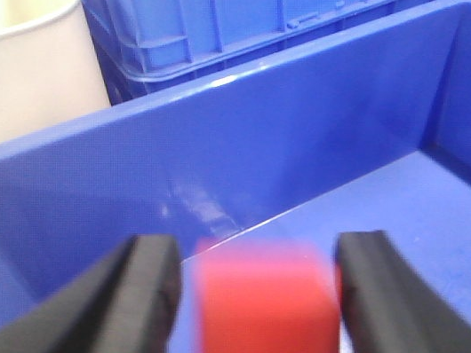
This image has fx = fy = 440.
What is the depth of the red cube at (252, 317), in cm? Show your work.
Real size: about 3.2 cm
Endpoints: (199, 317), (339, 317)
Size in pixels = 339 - 199 = 140 px
Depth = focal length * real size / size in pixels = 440 * 3.2 / 140 = 10.1 cm
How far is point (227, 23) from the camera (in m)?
0.392
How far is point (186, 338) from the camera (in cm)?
36.0
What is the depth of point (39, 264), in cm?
34.2
